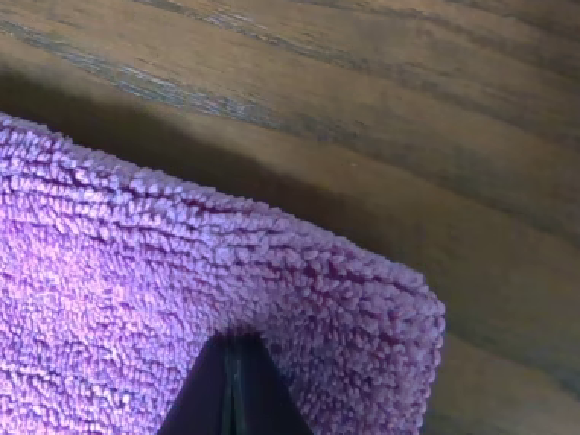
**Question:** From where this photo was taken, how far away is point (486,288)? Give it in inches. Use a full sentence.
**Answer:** Point (486,288) lies at roughly 3.9 inches from the camera.

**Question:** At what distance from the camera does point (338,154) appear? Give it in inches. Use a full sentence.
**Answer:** The distance from the camera to point (338,154) is 3.7 inches.

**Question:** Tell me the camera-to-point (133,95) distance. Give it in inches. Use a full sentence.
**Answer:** From where the picture was taken, point (133,95) is about 3.7 inches away.

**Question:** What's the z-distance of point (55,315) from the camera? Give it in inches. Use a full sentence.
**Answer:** In camera coordinates, point (55,315) has a depth of 3.7 inches.

